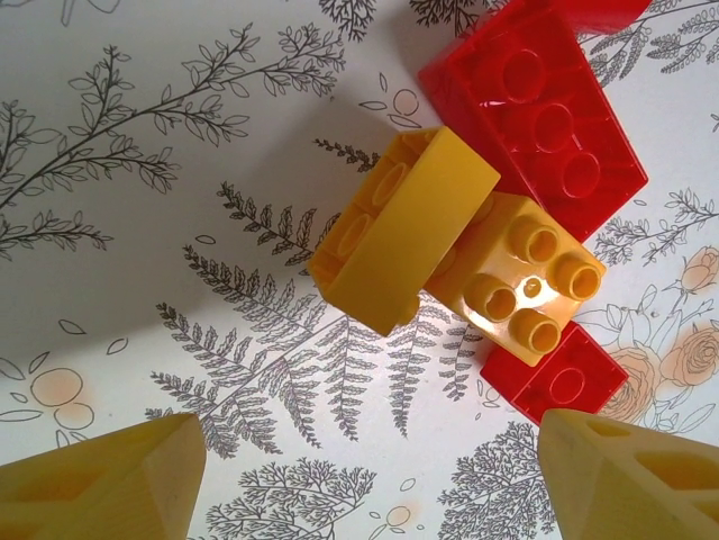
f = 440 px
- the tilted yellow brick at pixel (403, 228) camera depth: 3.9 in
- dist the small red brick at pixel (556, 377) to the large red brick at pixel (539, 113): 3.1 in
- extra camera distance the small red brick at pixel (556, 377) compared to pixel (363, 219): 0.9 in
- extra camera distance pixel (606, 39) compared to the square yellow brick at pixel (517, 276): 1.3 in
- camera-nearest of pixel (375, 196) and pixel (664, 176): pixel (375, 196)
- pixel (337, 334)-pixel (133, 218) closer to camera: pixel (133, 218)
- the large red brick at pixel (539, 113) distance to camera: 4.4 in
